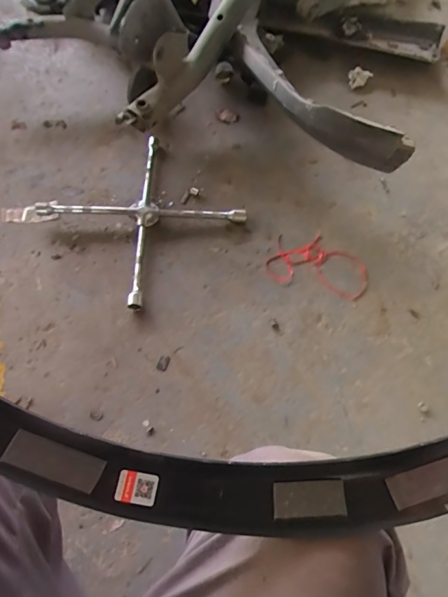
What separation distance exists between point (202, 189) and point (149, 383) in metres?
0.457

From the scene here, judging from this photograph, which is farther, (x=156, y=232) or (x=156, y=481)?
(x=156, y=232)

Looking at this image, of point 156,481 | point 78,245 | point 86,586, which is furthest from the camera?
point 78,245

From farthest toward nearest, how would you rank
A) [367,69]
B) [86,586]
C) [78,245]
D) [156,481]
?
[367,69], [78,245], [86,586], [156,481]

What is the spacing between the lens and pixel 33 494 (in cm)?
41.9

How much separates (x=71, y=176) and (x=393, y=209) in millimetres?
749

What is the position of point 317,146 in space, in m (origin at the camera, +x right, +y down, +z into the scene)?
(0.232, -0.377, 0.986)

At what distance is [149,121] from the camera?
874mm

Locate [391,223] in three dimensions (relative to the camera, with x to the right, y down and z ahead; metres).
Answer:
(0.379, -0.170, 0.904)

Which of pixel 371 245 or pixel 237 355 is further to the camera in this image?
pixel 371 245

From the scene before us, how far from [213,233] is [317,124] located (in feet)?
0.982

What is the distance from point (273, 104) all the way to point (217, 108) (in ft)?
0.496

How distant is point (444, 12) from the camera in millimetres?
1304

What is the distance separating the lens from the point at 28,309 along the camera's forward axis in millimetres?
773

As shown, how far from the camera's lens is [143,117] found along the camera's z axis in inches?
33.74

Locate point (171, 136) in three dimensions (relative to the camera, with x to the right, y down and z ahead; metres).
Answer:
(-0.128, -0.397, 0.975)

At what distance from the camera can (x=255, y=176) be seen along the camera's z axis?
0.954 m

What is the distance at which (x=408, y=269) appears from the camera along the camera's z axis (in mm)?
859

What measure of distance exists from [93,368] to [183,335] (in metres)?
0.175

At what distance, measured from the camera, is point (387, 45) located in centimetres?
117.8

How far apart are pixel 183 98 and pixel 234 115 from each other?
0.139 meters

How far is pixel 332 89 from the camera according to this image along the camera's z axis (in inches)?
43.84

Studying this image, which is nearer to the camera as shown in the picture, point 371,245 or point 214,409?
point 214,409
